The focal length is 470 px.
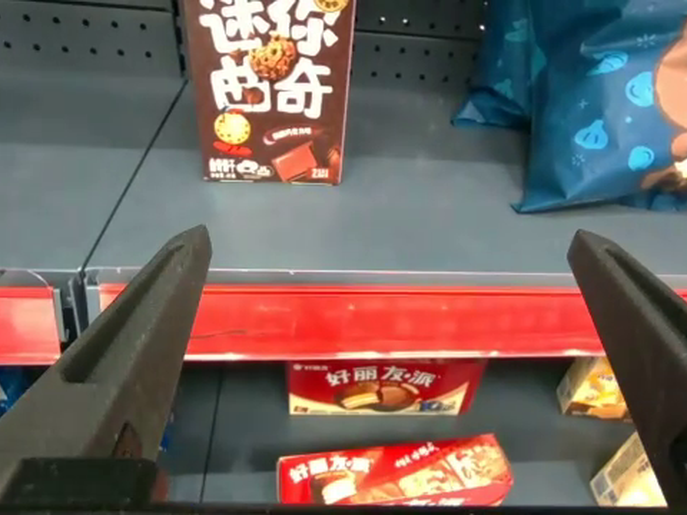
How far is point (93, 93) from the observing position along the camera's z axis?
420 mm

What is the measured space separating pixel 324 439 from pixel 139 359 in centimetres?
59.9

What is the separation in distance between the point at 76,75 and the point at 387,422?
557 millimetres

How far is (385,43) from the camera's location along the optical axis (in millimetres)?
474

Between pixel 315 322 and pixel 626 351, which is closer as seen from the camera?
pixel 626 351

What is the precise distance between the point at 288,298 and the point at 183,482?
0.462 meters

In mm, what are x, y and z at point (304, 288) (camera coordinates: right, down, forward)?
(-21, 17, 246)

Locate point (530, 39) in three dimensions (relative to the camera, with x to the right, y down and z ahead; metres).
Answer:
(0.155, -0.181, 0.377)

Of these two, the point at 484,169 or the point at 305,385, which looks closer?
the point at 484,169

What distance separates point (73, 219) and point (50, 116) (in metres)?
0.160

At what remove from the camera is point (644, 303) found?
0.093m

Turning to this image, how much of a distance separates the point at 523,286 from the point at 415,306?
6.4 cm

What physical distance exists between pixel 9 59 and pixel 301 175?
0.338 meters

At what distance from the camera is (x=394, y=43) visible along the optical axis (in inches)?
18.70

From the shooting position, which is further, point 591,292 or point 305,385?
point 305,385

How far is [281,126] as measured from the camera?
0.294 metres

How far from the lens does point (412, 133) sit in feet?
1.346

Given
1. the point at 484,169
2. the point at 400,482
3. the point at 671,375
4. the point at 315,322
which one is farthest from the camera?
the point at 400,482

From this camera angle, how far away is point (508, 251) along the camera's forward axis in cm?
27.8

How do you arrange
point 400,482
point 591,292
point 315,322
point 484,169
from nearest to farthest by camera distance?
point 591,292 → point 315,322 → point 484,169 → point 400,482

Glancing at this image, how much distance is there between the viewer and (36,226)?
261 mm

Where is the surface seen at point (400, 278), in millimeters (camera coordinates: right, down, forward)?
(31, 12, 256)

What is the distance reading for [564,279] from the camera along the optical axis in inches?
10.31
